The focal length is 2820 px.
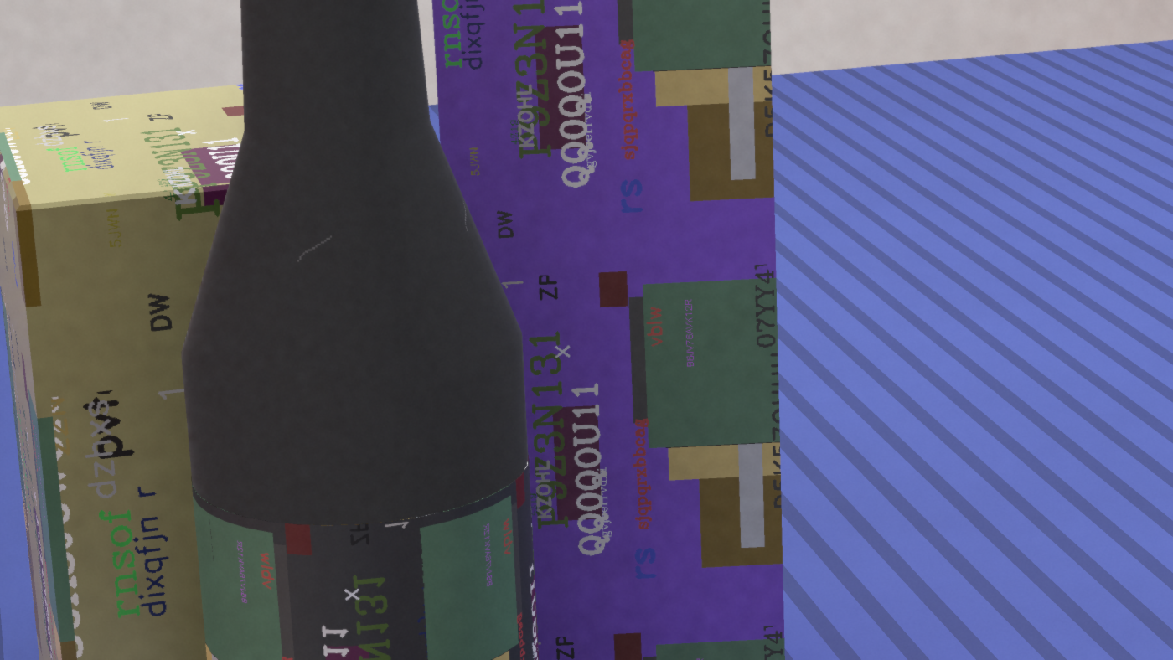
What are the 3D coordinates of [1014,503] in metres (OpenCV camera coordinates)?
(0.121, 0.049, 0.798)

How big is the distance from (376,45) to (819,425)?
0.423 meters

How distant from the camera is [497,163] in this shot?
53.1 cm

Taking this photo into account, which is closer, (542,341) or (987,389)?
(542,341)

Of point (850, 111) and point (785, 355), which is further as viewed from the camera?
point (850, 111)

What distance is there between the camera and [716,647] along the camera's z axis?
56.0 centimetres

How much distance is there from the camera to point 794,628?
0.718m

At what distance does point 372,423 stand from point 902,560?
317 millimetres

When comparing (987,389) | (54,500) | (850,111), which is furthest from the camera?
(850,111)

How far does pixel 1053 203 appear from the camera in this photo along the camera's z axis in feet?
3.679

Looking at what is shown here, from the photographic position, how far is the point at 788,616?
0.725 meters

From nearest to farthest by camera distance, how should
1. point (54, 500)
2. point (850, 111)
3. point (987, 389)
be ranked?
point (54, 500) → point (987, 389) → point (850, 111)

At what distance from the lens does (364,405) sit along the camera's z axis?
0.469 metres

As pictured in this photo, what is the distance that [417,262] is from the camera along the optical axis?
0.473m

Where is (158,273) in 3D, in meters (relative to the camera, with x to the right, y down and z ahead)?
(-0.079, -0.010, 0.520)

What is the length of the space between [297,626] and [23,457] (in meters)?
0.132

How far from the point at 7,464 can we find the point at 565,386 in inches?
14.50

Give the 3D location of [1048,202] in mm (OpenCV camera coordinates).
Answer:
(184, -51, 1123)

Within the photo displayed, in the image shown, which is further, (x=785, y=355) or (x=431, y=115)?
(x=431, y=115)

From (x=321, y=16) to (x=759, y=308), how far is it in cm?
11.8

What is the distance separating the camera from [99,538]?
53.0 centimetres

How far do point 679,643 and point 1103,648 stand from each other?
177 millimetres

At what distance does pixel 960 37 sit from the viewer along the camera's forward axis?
10.165ft
